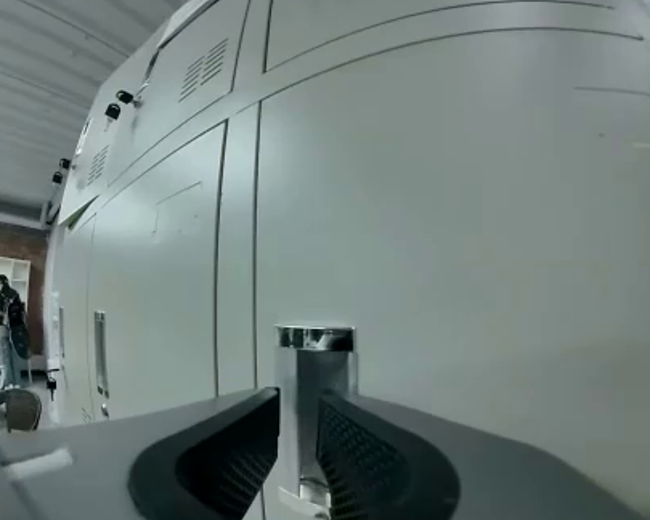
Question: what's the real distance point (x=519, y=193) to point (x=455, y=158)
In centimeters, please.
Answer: Estimated: 2.9 centimeters.

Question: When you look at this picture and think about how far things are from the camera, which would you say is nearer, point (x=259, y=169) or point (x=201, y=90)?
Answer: Point (x=259, y=169) is closest.

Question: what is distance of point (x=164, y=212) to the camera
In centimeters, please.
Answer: 17.8 centimeters or so.

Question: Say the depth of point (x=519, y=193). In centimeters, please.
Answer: It's 8.2 centimeters away.

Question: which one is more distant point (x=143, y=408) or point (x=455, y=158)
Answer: It would be point (x=143, y=408).

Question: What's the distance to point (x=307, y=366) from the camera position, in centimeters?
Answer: The depth is 11.2 centimeters.

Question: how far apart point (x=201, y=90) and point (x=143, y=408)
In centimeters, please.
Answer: They're about 30.2 centimeters apart.

